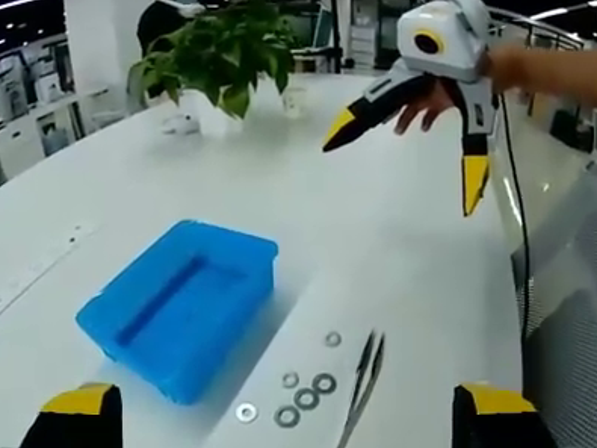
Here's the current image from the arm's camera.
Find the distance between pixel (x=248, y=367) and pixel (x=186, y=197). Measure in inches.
12.8 inches
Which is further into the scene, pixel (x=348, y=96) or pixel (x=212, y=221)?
pixel (x=348, y=96)
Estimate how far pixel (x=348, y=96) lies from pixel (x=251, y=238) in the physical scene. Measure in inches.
38.8 inches
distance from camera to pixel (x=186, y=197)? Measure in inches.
19.3 inches
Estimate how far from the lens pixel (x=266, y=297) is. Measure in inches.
12.1 inches
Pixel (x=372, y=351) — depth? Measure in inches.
10.1 inches
